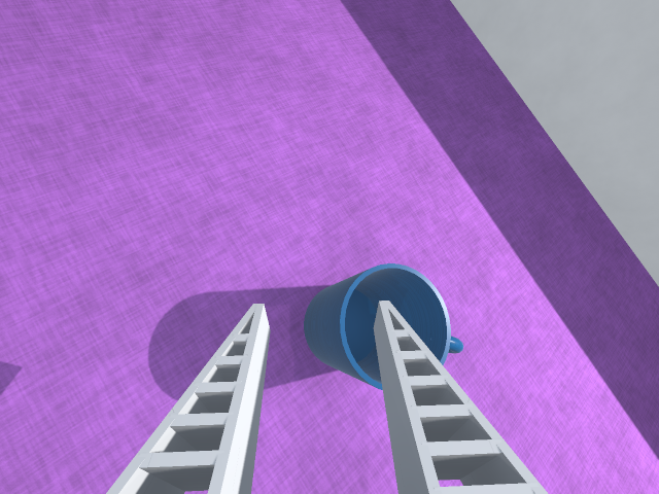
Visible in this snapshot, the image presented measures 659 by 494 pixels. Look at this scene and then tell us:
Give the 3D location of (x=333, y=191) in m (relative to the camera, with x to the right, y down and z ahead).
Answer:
(0.004, -0.059, 0.292)

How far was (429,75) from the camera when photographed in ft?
1.283

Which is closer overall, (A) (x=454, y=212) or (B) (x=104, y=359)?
(B) (x=104, y=359)

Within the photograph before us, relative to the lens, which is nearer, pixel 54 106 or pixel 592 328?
pixel 54 106

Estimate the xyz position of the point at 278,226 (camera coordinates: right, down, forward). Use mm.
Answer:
(-49, -19, 264)

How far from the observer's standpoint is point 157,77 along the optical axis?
267 mm

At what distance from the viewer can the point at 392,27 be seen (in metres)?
0.395

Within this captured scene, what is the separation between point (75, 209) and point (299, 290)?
0.629ft

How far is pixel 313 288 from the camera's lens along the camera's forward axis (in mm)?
258

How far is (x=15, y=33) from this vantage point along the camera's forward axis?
0.239 meters

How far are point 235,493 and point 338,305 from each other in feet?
0.360

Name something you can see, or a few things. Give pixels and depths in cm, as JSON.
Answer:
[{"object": "mug", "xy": [361, 316], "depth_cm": 26.1}]

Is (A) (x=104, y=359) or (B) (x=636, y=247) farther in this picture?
(B) (x=636, y=247)

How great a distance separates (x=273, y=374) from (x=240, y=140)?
224 millimetres

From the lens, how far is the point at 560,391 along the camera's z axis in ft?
1.024

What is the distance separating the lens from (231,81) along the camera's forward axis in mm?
291

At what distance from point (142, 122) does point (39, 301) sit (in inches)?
6.58

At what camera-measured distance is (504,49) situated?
1.584 ft
